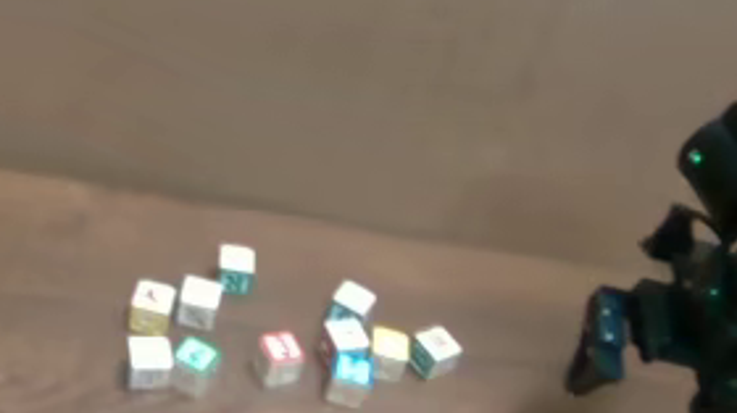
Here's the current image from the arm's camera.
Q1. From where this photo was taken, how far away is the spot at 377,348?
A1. 71.4 centimeters

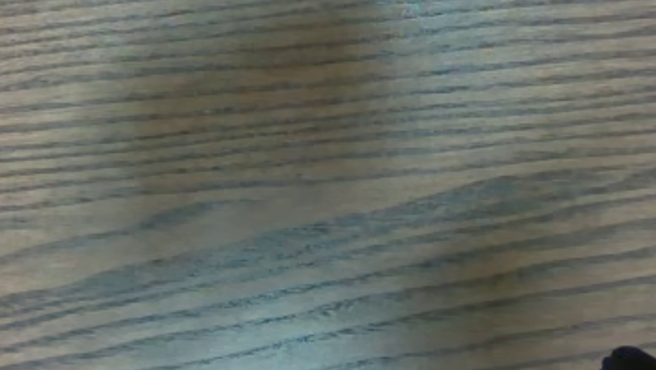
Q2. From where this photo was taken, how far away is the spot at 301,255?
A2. 17.2 centimeters

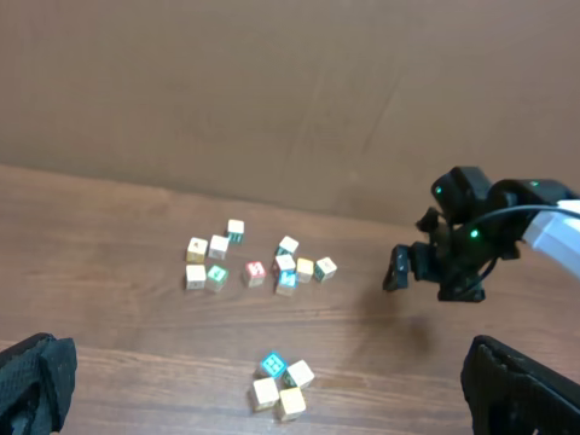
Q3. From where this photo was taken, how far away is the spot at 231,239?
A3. 76.5 centimeters

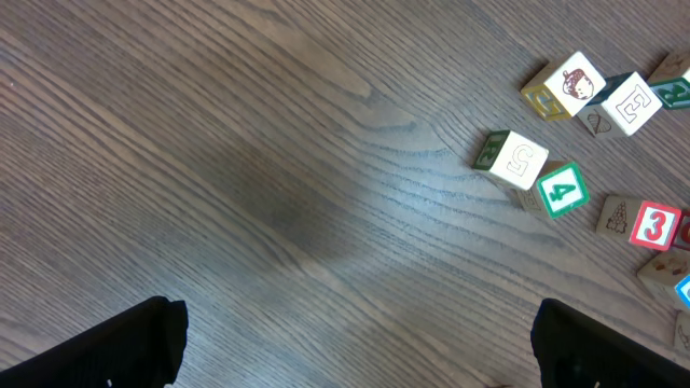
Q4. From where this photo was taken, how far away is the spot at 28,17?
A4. 22.8 centimeters

